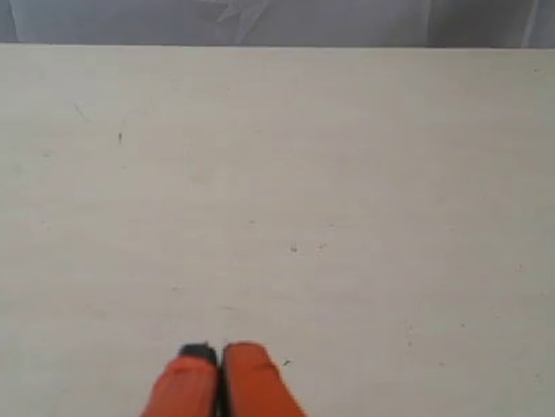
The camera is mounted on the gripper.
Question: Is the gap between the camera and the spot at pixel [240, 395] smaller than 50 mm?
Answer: Nope

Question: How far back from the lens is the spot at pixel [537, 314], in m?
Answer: ~0.382 m

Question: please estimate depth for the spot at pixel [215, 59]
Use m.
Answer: ~0.640 m

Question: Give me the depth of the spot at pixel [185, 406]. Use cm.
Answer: ~9.1 cm

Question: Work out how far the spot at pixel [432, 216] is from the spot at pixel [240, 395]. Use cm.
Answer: ~37.1 cm

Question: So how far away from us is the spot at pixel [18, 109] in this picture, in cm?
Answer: ~54.5 cm

